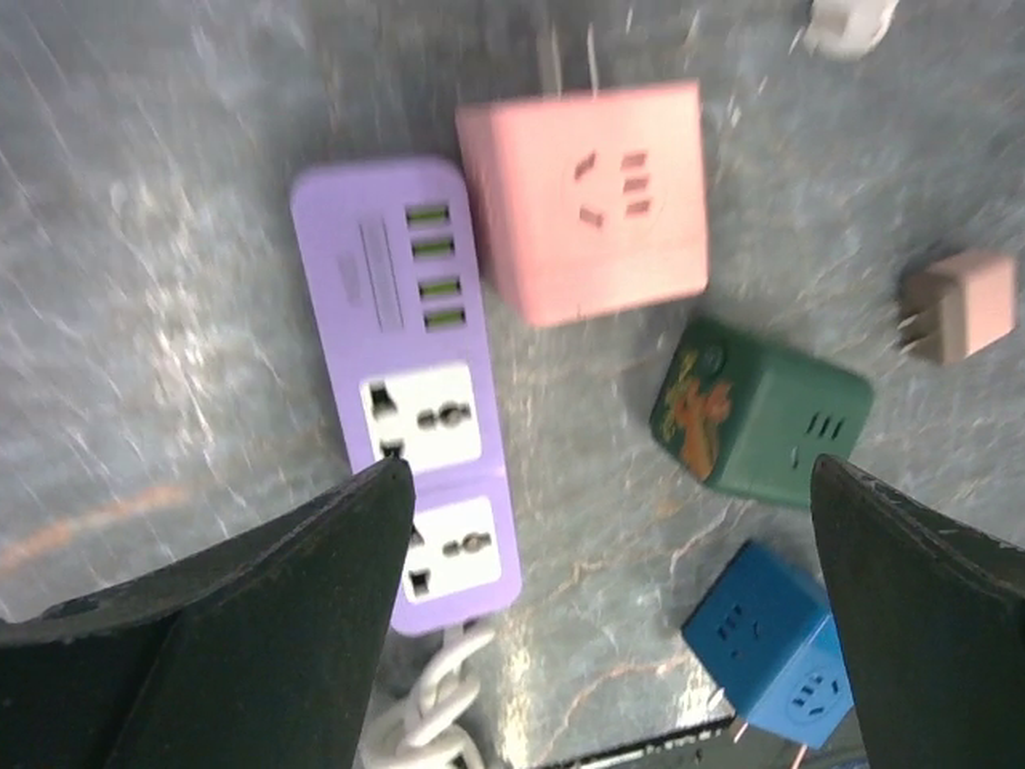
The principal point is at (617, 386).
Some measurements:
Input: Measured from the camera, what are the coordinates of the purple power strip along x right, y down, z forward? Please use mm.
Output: (-68, -49, 196)
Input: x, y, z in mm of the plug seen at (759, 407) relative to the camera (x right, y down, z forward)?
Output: (49, 7, 238)
